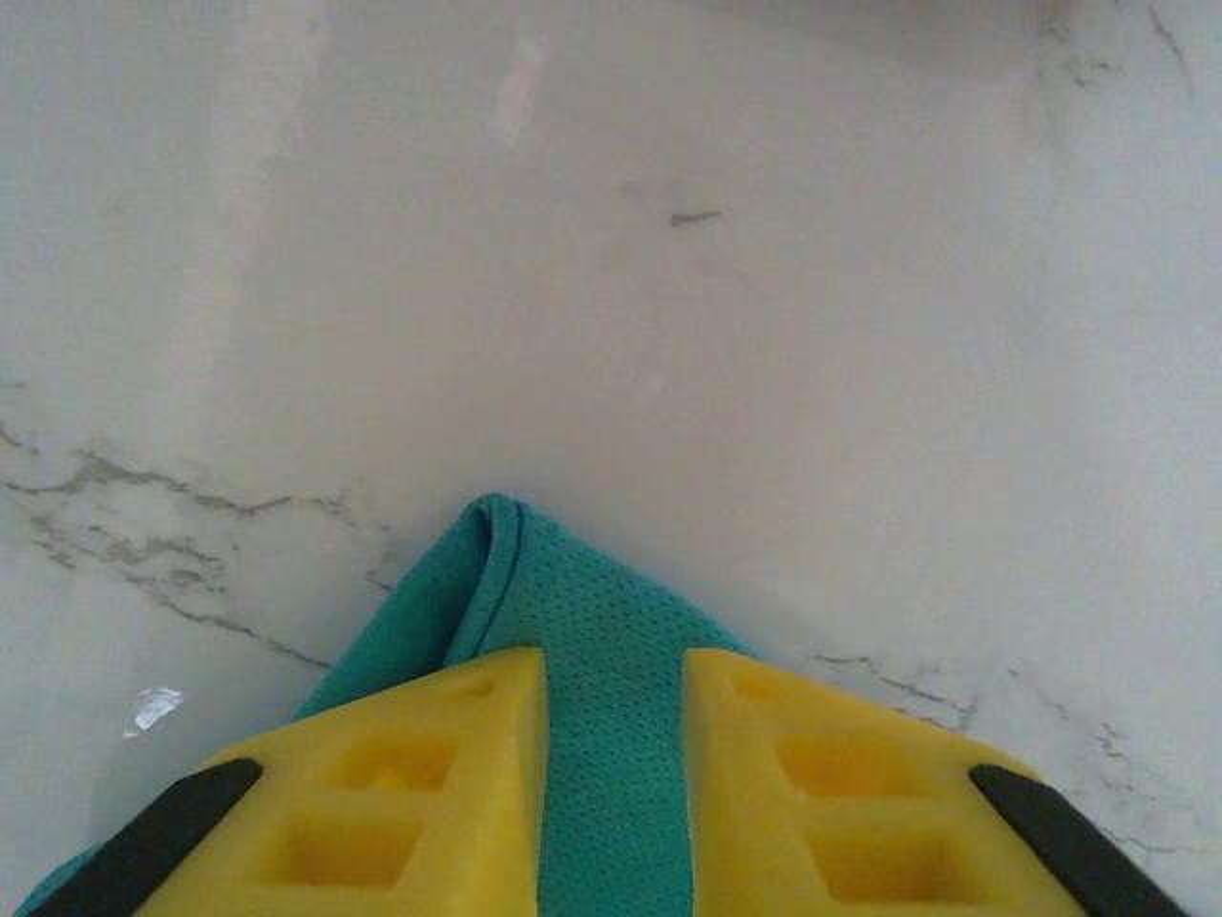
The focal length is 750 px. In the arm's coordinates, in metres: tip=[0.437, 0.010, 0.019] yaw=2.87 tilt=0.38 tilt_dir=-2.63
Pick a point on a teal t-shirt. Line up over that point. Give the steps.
Teal t-shirt: at (573, 610)
Where the gripper would land: (615, 688)
Gap right in the image ≈ -0.006 m
Gap up in the image ≈ 0.012 m
Image right, in the arm's axes = (cos(yaw), sin(yaw)) = (cos(2.87), sin(2.87)) = (-0.963, 0.268)
Image up, in the arm's axes = (-sin(yaw), cos(yaw)) = (-0.268, -0.963)
Move = gap right × image right + gap up × image up = -0.006 × (-0.963, 0.268) + 0.012 × (-0.268, -0.963) = (0.003, -0.013) m
Target = tip + move = (0.437, 0.010) + (0.003, -0.013) = (0.440, -0.003) m
Distance to move = √(0.003² + (-0.013)²) = 0.013 m
Lined up to begin with (within 0.02 m)? 0.013 < 0.02, so yes
